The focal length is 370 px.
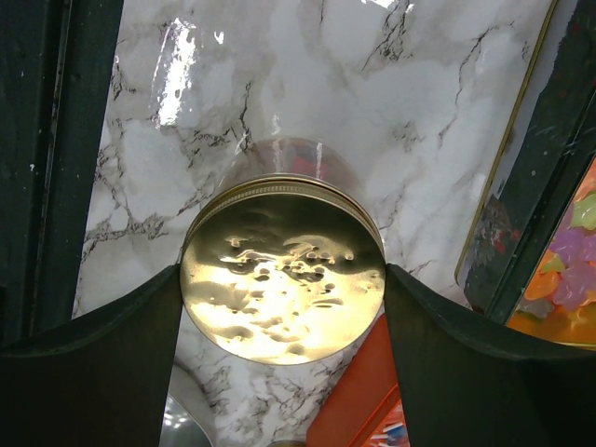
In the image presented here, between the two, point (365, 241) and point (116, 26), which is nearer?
point (365, 241)

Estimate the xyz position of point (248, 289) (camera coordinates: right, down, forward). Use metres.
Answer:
(-0.020, 0.024, 0.140)

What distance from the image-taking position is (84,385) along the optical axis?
0.253 ft

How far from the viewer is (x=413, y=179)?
19.5 cm

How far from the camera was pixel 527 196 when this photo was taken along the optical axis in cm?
16.2

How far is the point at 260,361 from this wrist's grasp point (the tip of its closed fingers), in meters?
0.041

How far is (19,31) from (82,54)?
0.026 metres

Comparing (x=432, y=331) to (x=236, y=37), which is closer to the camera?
(x=432, y=331)

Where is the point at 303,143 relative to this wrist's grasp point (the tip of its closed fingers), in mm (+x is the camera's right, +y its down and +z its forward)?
(7, -61, 36)

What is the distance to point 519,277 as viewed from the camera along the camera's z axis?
165mm

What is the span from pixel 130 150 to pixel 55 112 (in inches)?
1.58

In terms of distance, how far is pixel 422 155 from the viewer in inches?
7.41

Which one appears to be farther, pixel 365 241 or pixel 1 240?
pixel 1 240

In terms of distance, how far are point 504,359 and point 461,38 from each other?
149mm

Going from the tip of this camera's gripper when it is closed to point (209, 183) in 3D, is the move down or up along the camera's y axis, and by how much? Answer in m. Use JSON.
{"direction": "up", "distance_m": 0.042}

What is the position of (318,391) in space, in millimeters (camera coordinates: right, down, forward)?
(15, 133, 291)

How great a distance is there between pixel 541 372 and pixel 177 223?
0.630 ft

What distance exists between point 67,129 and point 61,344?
0.150 metres

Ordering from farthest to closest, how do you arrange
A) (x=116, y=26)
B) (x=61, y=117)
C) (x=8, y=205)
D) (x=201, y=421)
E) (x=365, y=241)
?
(x=201, y=421) > (x=8, y=205) > (x=61, y=117) > (x=116, y=26) > (x=365, y=241)

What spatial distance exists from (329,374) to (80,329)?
227 mm

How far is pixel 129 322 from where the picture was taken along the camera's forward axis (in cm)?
9.7

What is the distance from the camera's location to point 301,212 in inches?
5.03

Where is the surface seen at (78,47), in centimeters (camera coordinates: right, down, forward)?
(-10.1, -8.1, 16.5)

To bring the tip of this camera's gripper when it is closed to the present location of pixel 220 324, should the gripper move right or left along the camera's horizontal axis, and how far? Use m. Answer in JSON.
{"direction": "left", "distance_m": 0.026}

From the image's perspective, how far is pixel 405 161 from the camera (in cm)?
19.0

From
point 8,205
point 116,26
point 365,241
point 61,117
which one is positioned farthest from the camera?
point 8,205

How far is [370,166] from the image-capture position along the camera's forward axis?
0.628 ft
